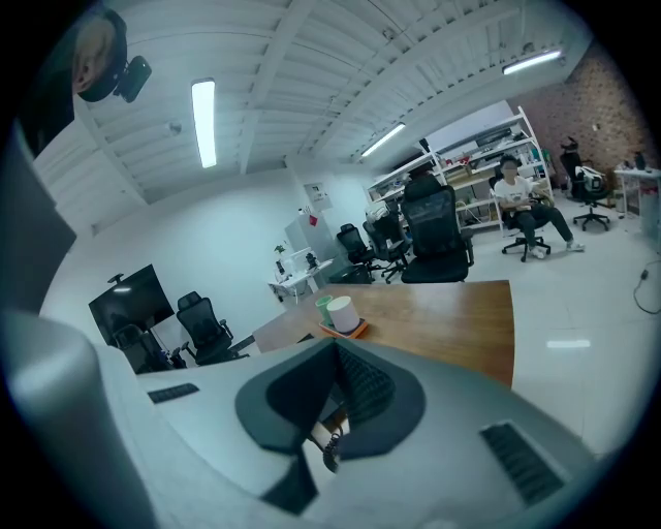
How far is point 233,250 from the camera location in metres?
2.033

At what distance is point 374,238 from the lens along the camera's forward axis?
2035mm

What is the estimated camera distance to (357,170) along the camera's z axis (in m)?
3.509

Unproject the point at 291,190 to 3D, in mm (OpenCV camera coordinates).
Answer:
(-750, -1295, 2599)

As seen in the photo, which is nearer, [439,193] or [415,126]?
[439,193]

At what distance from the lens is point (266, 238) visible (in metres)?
2.317

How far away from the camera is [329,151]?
290.8 cm

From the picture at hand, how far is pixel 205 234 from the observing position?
1814mm

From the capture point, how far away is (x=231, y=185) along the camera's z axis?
2053 millimetres

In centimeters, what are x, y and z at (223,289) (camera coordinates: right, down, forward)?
(-154.2, 37.8, 191.1)

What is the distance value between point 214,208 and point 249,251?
0.847m

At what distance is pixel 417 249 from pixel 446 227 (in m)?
0.316

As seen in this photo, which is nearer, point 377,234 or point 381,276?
point 377,234

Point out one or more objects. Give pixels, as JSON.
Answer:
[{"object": "coiled cord", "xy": [332, 449]}]

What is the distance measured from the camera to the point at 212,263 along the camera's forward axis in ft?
6.083

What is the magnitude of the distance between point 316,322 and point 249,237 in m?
2.076

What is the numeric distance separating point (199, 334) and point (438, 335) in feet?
7.610

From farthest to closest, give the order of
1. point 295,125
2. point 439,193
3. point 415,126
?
point 415,126 > point 295,125 > point 439,193
